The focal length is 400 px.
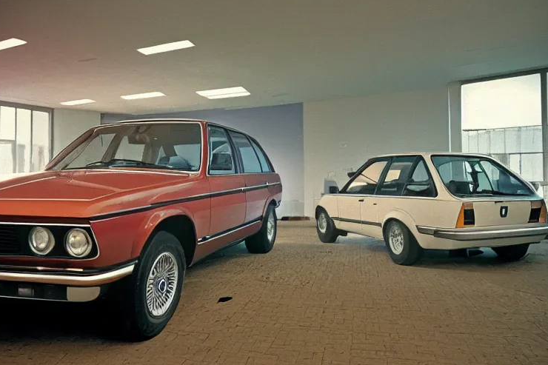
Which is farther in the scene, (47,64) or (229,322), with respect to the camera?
(47,64)

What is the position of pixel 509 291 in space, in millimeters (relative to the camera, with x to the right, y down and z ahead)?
(2376, 1096, 3997)

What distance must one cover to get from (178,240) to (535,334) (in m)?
2.80

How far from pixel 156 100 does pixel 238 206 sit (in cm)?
997

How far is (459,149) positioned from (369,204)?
22.2 feet

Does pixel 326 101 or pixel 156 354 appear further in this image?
pixel 326 101

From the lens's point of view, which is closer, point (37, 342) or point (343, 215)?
point (37, 342)

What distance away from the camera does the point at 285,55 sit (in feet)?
28.2

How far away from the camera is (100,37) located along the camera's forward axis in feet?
23.9

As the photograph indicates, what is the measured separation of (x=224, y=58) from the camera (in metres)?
8.75

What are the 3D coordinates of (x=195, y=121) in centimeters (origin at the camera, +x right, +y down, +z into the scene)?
(-85, -66, 428)

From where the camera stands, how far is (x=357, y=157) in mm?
12937

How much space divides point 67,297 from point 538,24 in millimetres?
8178

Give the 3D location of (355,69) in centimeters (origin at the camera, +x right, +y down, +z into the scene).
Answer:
(200, -275, 970)

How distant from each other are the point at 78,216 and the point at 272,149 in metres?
12.3

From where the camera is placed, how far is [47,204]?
239cm

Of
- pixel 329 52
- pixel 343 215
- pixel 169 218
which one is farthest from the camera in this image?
pixel 329 52

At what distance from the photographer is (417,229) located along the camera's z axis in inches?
193

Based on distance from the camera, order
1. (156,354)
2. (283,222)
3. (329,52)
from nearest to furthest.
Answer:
(156,354) → (329,52) → (283,222)

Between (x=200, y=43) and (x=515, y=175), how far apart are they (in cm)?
585

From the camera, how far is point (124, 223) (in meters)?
2.54

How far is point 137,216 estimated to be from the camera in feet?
8.74

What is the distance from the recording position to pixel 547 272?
188 inches
